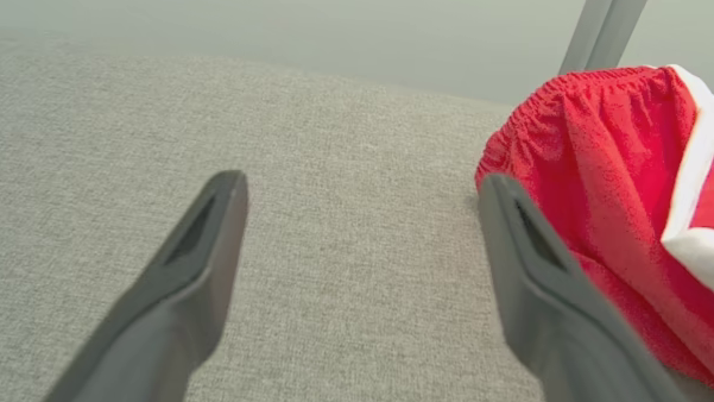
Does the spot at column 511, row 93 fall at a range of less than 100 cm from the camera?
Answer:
Yes.
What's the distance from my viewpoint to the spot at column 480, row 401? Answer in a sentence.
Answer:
It's about 22.6 cm away.
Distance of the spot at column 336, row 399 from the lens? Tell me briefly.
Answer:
21.7 cm.
